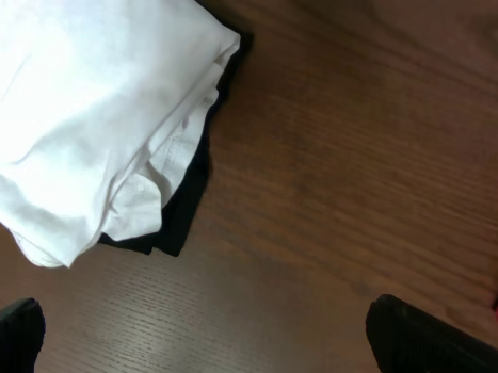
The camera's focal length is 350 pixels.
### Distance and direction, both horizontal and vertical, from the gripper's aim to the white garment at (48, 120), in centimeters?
It needs 10.0 cm left and 1.6 cm up.

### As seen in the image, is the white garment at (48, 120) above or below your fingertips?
The white garment at (48, 120) appears above the fingertips in the image.

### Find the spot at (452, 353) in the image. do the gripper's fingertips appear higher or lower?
The gripper's fingertips are higher in the image.

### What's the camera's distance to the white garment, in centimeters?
It's roughly 22.0 cm from the lens.

